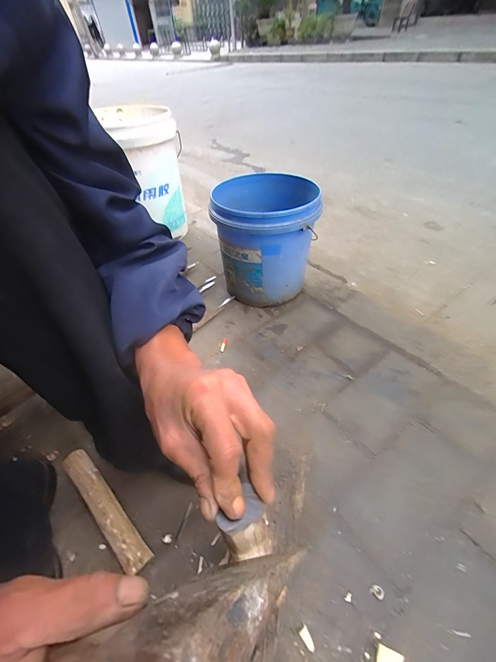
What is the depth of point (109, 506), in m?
0.42
